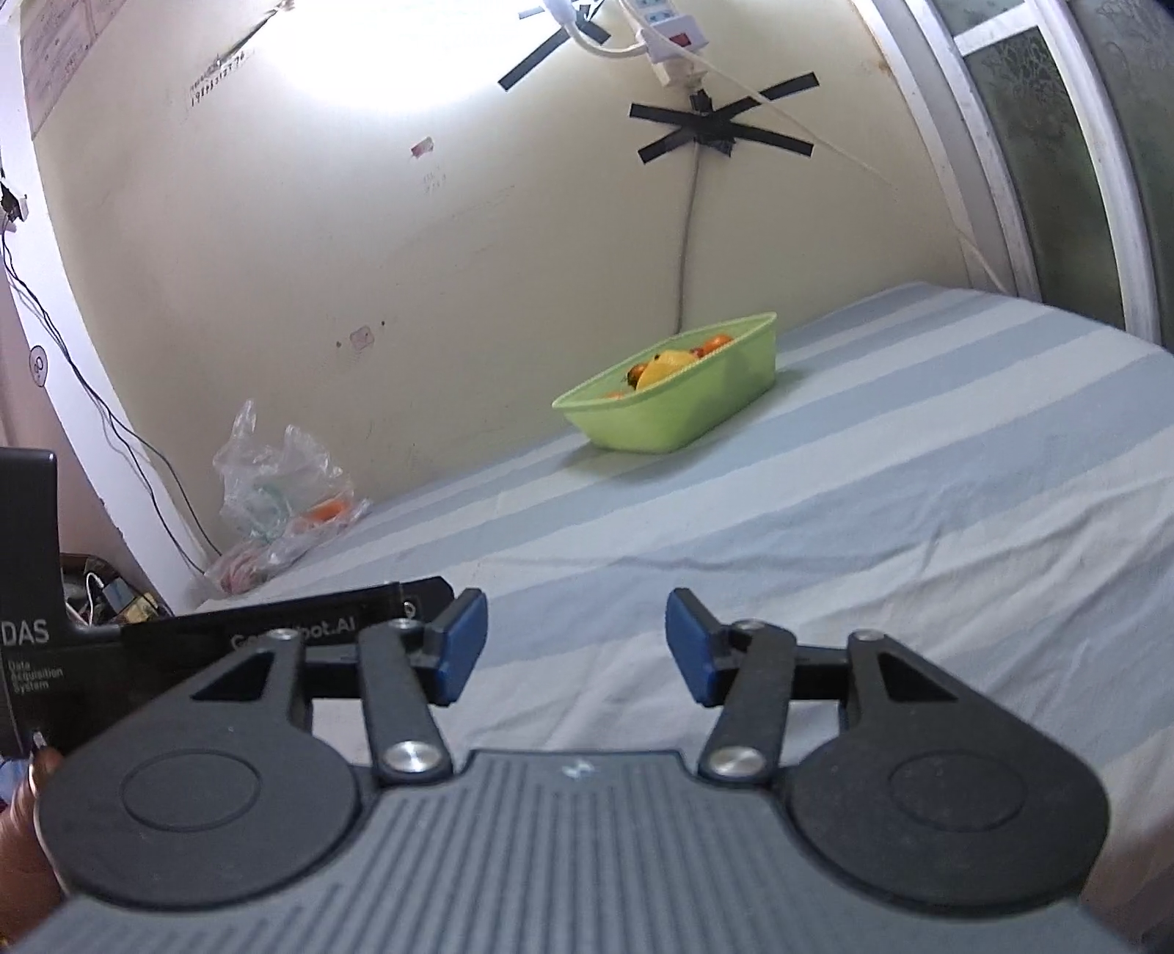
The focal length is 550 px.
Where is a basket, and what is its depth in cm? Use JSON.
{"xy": [683, 410], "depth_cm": 37.2}
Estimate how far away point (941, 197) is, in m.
0.479
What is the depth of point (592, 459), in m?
0.469
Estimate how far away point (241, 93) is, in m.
0.511
